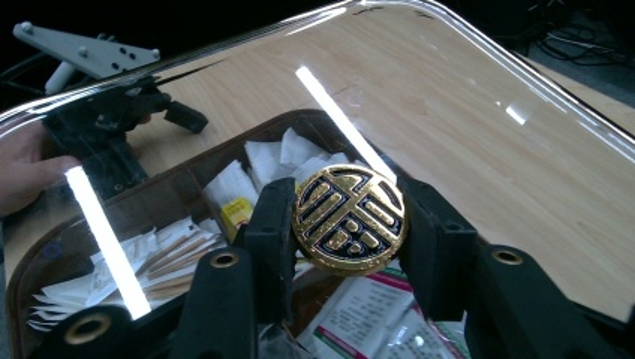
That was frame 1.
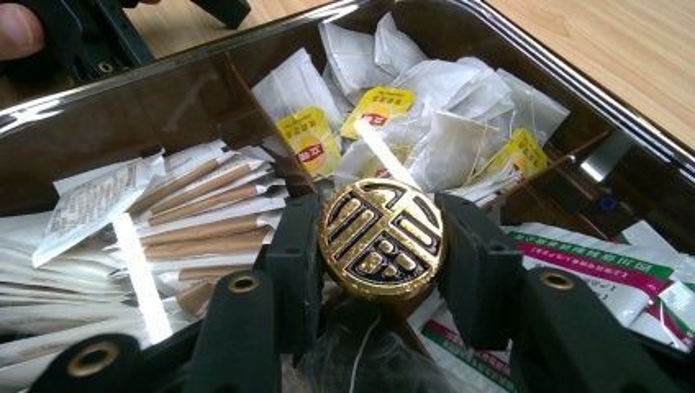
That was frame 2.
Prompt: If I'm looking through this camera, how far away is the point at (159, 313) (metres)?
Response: 0.107 meters

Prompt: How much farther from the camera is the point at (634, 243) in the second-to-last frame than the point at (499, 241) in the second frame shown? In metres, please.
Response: 0.186 meters

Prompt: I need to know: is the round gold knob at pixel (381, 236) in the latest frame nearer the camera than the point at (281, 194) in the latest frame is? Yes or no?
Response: yes

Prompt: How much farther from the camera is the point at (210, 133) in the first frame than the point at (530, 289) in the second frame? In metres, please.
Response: 0.297 meters

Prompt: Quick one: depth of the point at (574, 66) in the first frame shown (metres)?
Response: 1.474 meters

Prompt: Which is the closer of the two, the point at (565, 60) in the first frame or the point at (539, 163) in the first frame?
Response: the point at (539, 163) in the first frame

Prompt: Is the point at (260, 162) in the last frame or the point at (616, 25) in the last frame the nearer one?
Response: the point at (260, 162) in the last frame

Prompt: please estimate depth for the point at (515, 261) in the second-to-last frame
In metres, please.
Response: 0.066 meters

